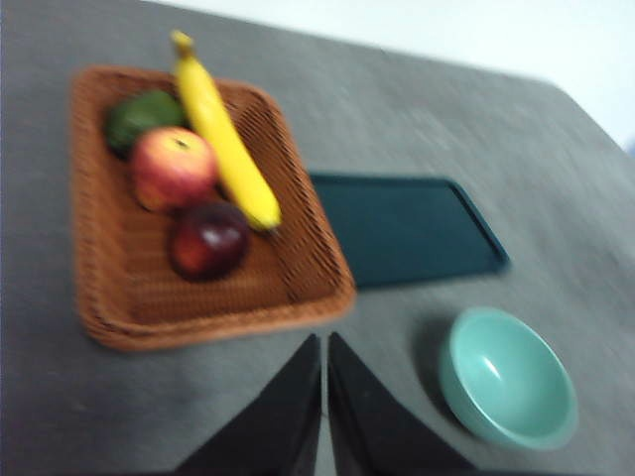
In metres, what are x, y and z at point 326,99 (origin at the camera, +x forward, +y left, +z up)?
(0.657, -0.003, 0.203)

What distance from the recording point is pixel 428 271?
1.636 ft

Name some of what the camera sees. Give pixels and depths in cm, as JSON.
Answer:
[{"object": "green fruit", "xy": [142, 118], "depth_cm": 39.6}, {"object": "red-orange apple", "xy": [171, 167], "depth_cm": 35.9}, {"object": "yellow banana", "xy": [223, 144], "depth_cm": 42.4}, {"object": "teal bowl", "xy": [508, 377], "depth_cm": 43.3}, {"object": "flat dark tray", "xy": [407, 228], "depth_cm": 53.4}, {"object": "dark maroon plum", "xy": [209, 239], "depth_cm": 33.7}]

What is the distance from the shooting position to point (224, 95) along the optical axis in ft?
1.554

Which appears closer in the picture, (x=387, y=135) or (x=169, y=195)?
(x=169, y=195)

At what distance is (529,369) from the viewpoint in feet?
1.392

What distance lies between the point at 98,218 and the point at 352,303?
0.232m

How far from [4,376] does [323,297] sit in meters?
0.222

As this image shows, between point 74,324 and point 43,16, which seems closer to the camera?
point 74,324

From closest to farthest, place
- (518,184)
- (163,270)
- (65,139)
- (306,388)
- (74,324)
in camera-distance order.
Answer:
1. (306,388)
2. (74,324)
3. (163,270)
4. (65,139)
5. (518,184)

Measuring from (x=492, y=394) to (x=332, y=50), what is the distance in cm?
59.8

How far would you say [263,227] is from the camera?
404 millimetres

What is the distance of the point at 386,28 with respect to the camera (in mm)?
827

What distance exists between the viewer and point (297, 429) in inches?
3.24

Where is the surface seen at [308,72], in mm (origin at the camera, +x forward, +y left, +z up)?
(686, 26, 252)

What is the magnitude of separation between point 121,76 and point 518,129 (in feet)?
2.297

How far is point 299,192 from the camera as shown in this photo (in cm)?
42.1

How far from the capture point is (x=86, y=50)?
52.6 centimetres
